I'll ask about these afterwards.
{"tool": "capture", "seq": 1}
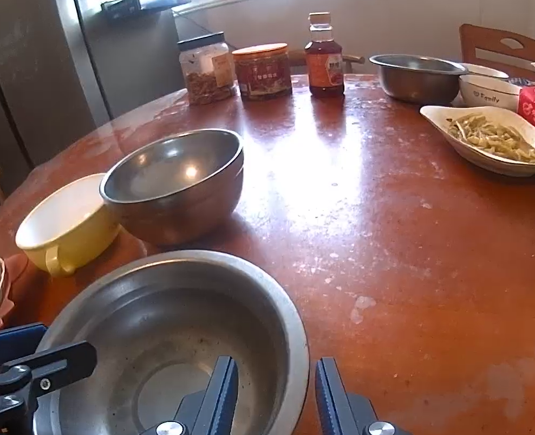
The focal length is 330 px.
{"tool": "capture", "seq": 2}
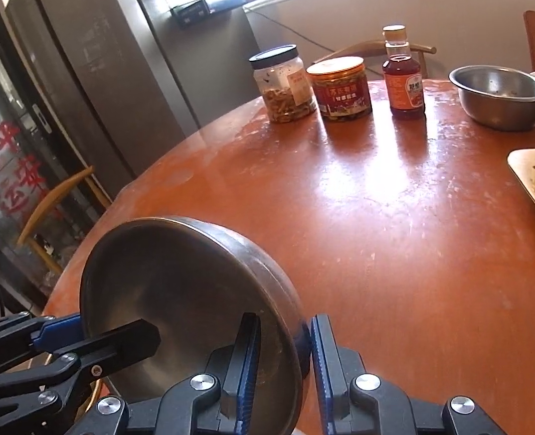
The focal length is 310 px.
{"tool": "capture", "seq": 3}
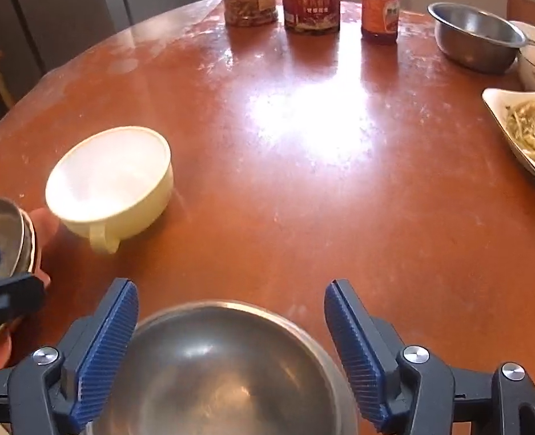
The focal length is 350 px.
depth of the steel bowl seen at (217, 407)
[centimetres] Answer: 16.4
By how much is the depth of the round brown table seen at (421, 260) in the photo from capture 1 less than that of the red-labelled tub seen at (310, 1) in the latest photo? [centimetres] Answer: 25.8
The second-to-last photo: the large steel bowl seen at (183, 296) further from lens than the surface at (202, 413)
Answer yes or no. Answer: yes
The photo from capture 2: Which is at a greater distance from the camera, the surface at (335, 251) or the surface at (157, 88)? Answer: surface at (157, 88)
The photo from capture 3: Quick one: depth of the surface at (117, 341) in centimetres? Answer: 9.1
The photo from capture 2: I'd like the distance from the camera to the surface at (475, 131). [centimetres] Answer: 36.9
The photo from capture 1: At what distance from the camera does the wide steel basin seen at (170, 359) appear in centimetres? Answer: 17.0
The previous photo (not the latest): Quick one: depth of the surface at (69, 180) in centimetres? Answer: 119.1
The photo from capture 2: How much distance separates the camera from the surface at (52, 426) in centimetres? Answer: 6.5
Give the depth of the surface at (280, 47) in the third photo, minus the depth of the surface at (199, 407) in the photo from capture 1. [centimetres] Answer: 40.1
